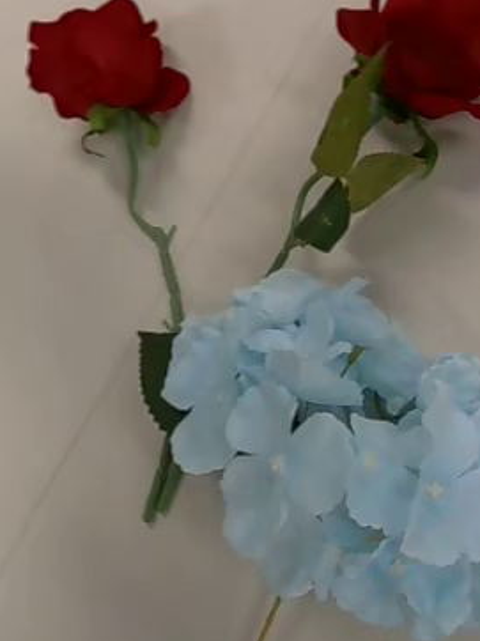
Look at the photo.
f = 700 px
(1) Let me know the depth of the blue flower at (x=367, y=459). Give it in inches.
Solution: Somewhere near 9.8 in.
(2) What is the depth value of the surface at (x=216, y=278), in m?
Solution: It's roughly 0.393 m from the lens.
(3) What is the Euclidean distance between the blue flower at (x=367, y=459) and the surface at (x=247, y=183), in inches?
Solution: Straight line: 7.7 in.
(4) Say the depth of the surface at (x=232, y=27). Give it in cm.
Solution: Roughly 41.5 cm.
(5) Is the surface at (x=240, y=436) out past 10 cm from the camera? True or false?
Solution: true
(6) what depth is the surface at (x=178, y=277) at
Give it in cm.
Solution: Close to 40.5 cm.
